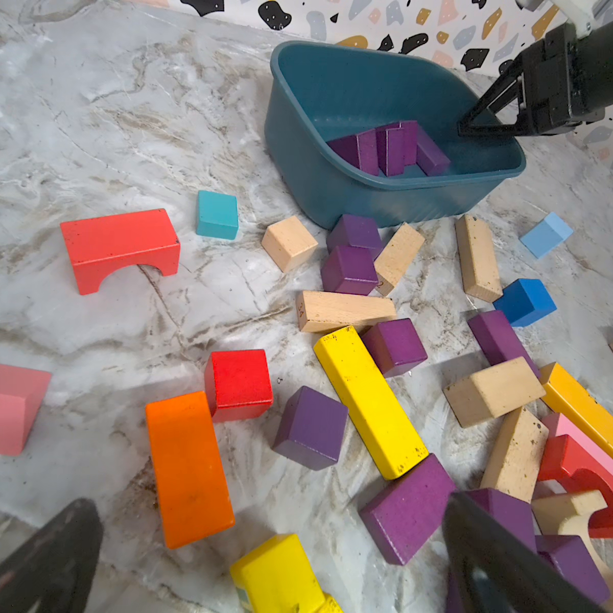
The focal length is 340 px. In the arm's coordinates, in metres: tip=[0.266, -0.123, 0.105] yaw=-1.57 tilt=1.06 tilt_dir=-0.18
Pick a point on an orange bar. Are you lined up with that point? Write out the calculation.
Orange bar: pixel (191, 481)
Going straight down, the gripper lands at: (228, 522)
Gap right in the image ≈ -0.017 m
Gap up in the image ≈ 0.014 m
Image right, in the arm's axes = (cos(yaw), sin(yaw)) = (cos(-1.57), sin(-1.57)) = (0.001, -1.000)
Image up, in the arm's axes = (-sin(yaw), cos(yaw)) = (1.000, 0.001)
Move = gap right × image right + gap up × image up = -0.017 × (0.001, -1.000) + 0.014 × (1.000, 0.001) = (0.014, 0.017) m
Target = tip + move = (0.266, -0.123) + (0.014, 0.017) = (0.280, -0.106) m
Distance to move = √(0.014² + 0.017²) = 0.022 m
Lined up (within 0.02 m)? 0.022 ≥ 0.02, so no
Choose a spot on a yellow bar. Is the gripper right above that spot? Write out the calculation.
Yellow bar: pixel (395, 445)
Going straight down, the gripper lands at: (228, 522)
Gap right in the image ≈ 0.099 m
Gap up in the image ≈ 0.038 m
Image right, in the arm's axes = (cos(yaw), sin(yaw)) = (cos(-1.57), sin(-1.57)) = (0.001, -1.000)
Image up, in the arm's axes = (-sin(yaw), cos(yaw)) = (1.000, 0.001)
Move = gap right × image right + gap up × image up = 0.099 × (0.001, -1.000) + 0.038 × (1.000, 0.001) = (0.038, -0.099) m
Target = tip + move = (0.266, -0.123) + (0.038, -0.099) = (0.304, -0.222) m
Distance to move = √(0.038² + (-0.099)²) = 0.106 m
Lined up (within 0.02 m)? 0.106 ≥ 0.02, so no
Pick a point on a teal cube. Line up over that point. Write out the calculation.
Teal cube: pixel (214, 205)
Going straight down, the gripper lands at: (228, 522)
Gap right in the image ≈ -0.021 m
Gap up in the image ≈ 0.182 m
Image right, in the arm's axes = (cos(yaw), sin(yaw)) = (cos(-1.57), sin(-1.57)) = (0.001, -1.000)
Image up, in the arm's axes = (-sin(yaw), cos(yaw)) = (1.000, 0.001)
Move = gap right × image right + gap up × image up = -0.021 × (0.001, -1.000) + 0.182 × (1.000, 0.001) = (0.182, 0.021) m
Target = tip + move = (0.266, -0.123) + (0.182, 0.021) = (0.448, -0.102) m
Distance to move = √(0.182² + 0.021²) = 0.183 m
Lined up to begin with (within 0.02 m)? 0.183 ≥ 0.02, so no
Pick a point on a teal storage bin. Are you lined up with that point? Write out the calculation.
Teal storage bin: pixel (344, 90)
Going straight down, the gripper lands at: (228, 522)
Gap right in the image ≈ 0.095 m
Gap up in the image ≈ 0.364 m
Image right, in the arm's axes = (cos(yaw), sin(yaw)) = (cos(-1.57), sin(-1.57)) = (0.001, -1.000)
Image up, in the arm's axes = (-sin(yaw), cos(yaw)) = (1.000, 0.001)
Move = gap right × image right + gap up × image up = 0.095 × (0.001, -1.000) + 0.364 × (1.000, 0.001) = (0.364, -0.095) m
Target = tip + move = (0.266, -0.123) + (0.364, -0.095) = (0.630, -0.218) m
Distance to move = √(0.364² + (-0.095)²) = 0.376 m
Lined up (within 0.02 m)? 0.376 ≥ 0.02, so no
